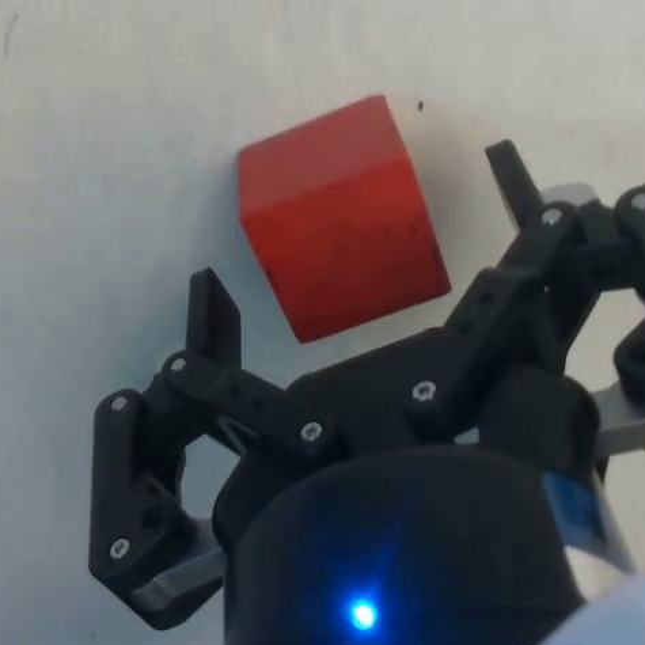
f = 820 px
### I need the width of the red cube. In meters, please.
0.049 meters

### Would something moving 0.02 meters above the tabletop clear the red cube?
no

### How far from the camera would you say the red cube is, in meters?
0.231 meters

